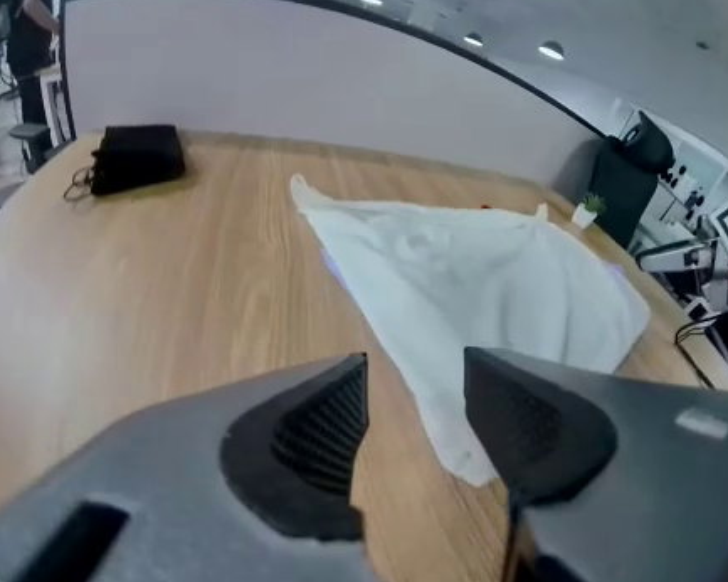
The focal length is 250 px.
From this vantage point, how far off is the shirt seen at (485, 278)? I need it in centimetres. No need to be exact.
27

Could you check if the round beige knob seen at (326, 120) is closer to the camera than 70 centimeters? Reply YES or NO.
not found

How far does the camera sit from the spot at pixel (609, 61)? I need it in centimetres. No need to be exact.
201

